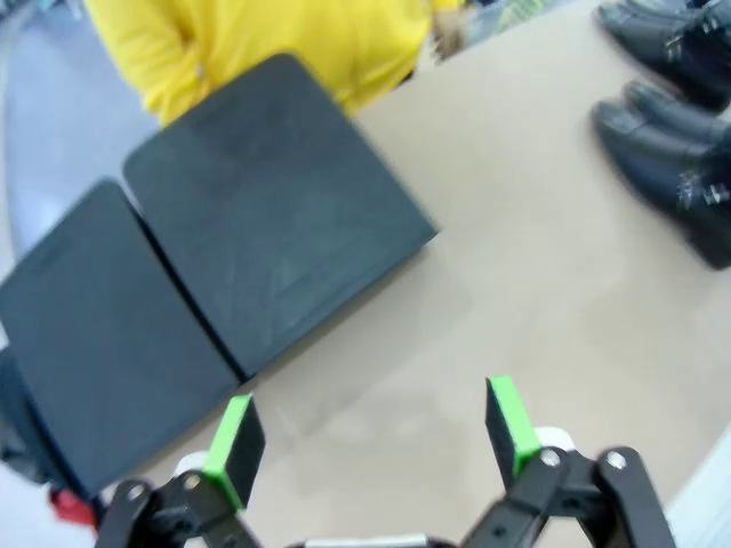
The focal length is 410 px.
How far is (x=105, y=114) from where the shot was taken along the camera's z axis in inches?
68.46

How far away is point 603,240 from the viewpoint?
41.5 cm

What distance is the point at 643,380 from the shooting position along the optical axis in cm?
36.3

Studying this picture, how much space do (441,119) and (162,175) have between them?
32.9 cm

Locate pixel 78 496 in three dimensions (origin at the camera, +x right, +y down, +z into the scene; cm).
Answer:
(-63.7, 47.1, 65.8)

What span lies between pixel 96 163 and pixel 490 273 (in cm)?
197.1

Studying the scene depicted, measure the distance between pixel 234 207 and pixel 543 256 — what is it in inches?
12.44

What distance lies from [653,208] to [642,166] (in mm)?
62

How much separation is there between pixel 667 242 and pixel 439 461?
0.37 meters

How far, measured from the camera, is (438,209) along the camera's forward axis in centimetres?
44.4

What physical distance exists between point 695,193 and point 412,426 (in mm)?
391

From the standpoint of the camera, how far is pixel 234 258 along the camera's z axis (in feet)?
1.17

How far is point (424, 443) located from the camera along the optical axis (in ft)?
1.21

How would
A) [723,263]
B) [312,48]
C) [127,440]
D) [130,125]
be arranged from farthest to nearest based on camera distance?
[130,125] > [312,48] > [723,263] > [127,440]

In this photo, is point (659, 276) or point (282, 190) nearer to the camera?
point (282, 190)

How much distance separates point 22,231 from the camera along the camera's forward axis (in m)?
1.59

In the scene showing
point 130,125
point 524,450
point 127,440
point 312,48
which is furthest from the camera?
point 130,125

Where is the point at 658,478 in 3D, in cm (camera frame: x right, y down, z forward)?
(30.8, 21.1, 32.7)

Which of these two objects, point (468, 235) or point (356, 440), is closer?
point (356, 440)

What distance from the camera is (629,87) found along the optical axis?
44.5cm

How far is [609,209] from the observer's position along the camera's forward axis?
1.396ft

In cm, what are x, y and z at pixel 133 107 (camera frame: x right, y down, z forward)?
(-118.6, -87.2, 172.2)

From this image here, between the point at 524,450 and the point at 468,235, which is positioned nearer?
the point at 524,450
